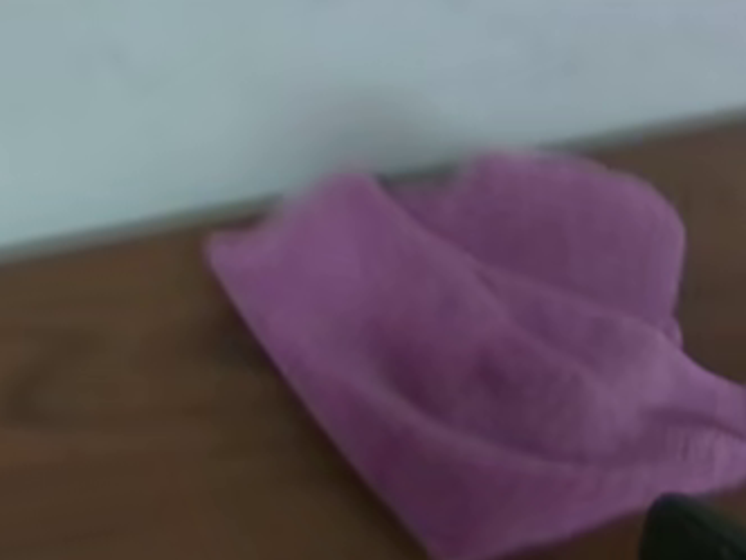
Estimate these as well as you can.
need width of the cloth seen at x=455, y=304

17.6 cm

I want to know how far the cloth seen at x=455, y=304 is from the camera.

31.4 cm

